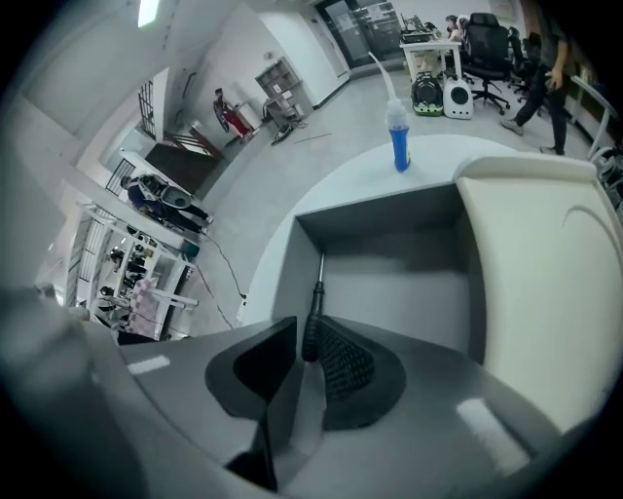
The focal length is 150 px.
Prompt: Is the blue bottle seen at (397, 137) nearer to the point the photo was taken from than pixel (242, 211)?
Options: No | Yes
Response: Yes

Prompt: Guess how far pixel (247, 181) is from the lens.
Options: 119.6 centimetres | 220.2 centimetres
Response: 220.2 centimetres

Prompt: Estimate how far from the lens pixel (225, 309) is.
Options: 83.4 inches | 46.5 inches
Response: 46.5 inches

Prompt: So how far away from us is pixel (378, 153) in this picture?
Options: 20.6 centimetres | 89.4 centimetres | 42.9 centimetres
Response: 20.6 centimetres

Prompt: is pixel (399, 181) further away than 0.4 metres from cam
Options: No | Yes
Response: No

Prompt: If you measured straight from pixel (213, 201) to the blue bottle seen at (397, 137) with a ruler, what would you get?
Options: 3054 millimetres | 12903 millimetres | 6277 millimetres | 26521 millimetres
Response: 3054 millimetres

